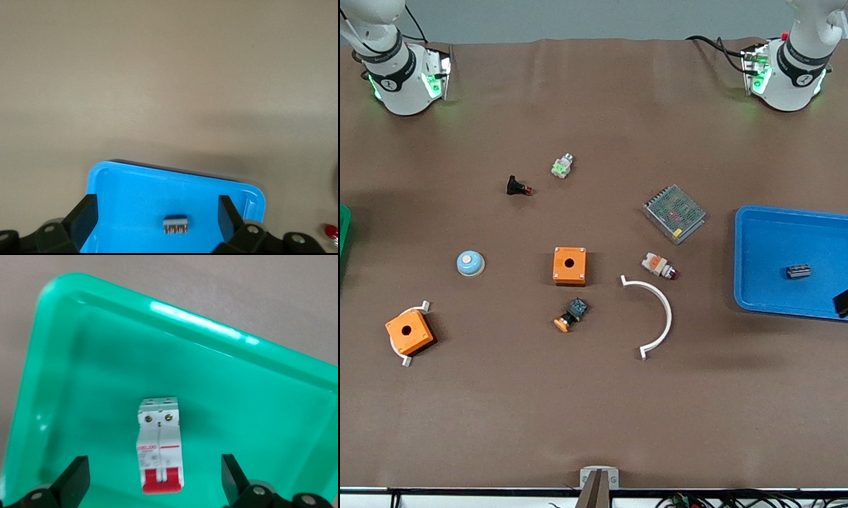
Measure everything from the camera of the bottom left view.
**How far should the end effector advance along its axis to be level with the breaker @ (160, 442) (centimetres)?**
about 1.8 cm

